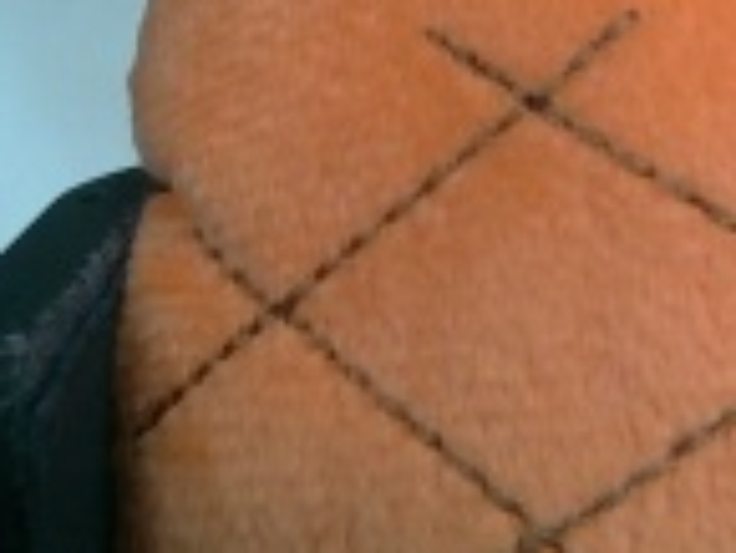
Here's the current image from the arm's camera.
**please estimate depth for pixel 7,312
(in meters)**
That's 0.073 meters.

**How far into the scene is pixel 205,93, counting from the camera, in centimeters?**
7.3 centimeters.

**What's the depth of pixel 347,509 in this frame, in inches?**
I'd estimate 2.6 inches.

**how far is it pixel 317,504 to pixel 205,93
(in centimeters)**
Roughly 2.7 centimeters in a straight line.

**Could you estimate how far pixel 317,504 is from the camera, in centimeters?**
Somewhere near 6.6 centimeters.

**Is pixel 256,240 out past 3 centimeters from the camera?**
yep

